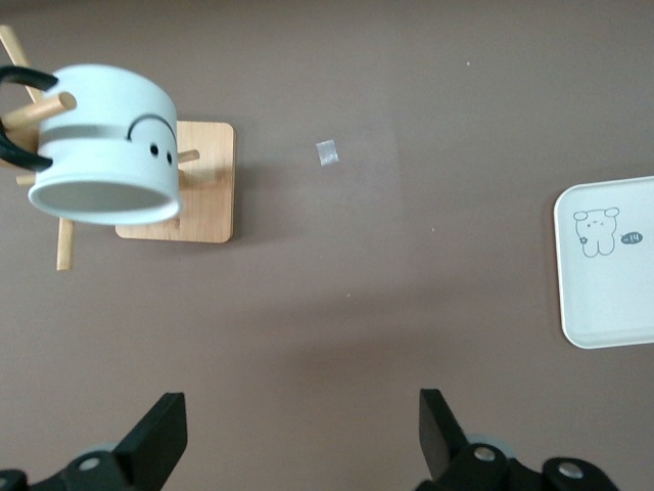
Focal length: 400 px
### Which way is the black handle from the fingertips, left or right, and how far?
Best guess: 17.7 cm to the left.

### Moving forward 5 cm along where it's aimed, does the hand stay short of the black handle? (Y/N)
Y

